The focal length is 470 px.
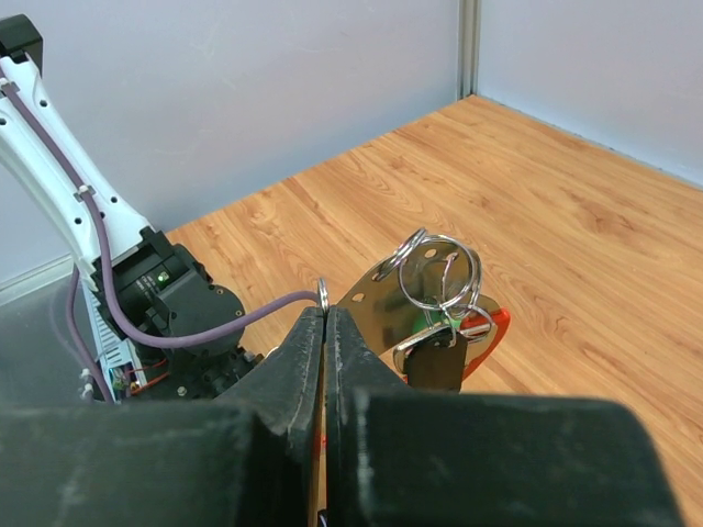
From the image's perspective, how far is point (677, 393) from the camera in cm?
48.6

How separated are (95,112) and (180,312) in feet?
1.64

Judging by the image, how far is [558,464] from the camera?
0.105 ft

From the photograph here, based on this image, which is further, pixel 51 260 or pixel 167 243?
pixel 51 260

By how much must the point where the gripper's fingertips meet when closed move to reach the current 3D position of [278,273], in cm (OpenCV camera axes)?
(-9.2, -0.2, 53.4)

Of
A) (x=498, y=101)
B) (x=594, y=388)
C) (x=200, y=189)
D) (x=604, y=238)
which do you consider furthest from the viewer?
(x=498, y=101)

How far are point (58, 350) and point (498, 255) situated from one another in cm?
61.9

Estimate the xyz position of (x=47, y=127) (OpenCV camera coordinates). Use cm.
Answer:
(-24.6, -11.0, 36.5)

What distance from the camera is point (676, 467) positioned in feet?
1.43

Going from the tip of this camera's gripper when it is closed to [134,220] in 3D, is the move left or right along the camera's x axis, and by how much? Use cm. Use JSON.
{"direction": "left", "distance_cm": 17.3}

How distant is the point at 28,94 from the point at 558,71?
0.81 m

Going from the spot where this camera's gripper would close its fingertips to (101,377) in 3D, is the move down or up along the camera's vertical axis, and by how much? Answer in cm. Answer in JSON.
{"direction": "down", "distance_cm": 12.6}

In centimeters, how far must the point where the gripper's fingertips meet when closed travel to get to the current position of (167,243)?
30.1

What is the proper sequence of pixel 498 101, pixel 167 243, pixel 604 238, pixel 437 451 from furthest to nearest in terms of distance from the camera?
1. pixel 498 101
2. pixel 604 238
3. pixel 167 243
4. pixel 437 451

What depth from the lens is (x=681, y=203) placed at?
0.68 m

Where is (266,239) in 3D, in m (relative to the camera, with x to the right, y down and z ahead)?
(-0.136, -0.038, 0.743)

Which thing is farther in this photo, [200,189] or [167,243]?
[200,189]

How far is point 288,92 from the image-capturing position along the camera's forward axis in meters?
0.83

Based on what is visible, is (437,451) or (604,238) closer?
(437,451)

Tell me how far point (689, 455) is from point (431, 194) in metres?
0.47

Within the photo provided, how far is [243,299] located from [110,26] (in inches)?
16.69

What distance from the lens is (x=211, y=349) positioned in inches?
13.86

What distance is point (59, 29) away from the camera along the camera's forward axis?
0.60 meters

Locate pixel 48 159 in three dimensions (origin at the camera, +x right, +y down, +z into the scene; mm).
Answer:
(-244, -84, 363)

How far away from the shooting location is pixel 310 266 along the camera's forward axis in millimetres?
685

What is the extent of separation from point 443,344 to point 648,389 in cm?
43.4

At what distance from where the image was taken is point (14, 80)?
0.35 m
